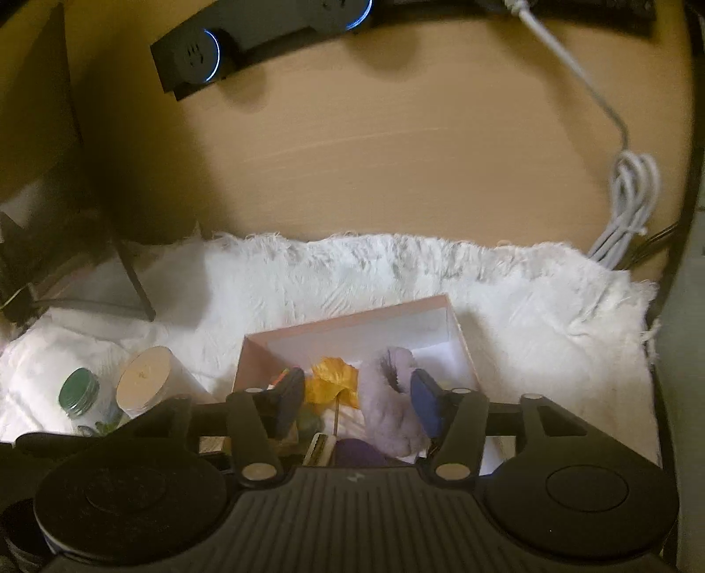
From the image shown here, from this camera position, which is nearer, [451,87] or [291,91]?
[451,87]

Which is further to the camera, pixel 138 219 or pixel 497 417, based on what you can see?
pixel 138 219

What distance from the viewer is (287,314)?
13.83 inches

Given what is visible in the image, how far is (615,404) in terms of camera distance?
0.20 meters

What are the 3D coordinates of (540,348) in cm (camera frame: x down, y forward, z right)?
(4.6, 27.8, 17.4)

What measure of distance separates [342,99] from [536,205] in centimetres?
20.5

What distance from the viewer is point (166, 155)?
0.35m

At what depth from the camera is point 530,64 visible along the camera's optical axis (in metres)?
0.19

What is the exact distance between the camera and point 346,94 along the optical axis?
25.8cm

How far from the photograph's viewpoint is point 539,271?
29.4 centimetres

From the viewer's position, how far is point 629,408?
0.19m

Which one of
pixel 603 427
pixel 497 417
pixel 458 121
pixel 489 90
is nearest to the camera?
pixel 497 417

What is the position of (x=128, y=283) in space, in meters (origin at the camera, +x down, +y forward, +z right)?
(-0.019, 0.307, -0.264)

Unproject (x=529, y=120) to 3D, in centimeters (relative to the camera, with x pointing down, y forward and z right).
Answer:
(-15.2, 22.1, 14.4)

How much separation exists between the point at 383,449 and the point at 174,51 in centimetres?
41.9

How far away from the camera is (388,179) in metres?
0.30

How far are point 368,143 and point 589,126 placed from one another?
0.678 feet

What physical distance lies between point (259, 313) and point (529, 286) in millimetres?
291

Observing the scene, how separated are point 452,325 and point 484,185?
0.435 ft

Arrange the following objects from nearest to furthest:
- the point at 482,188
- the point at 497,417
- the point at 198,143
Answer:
the point at 497,417
the point at 482,188
the point at 198,143

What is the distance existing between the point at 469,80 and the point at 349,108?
0.11 metres

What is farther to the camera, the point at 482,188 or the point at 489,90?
the point at 482,188

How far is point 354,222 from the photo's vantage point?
0.35 m
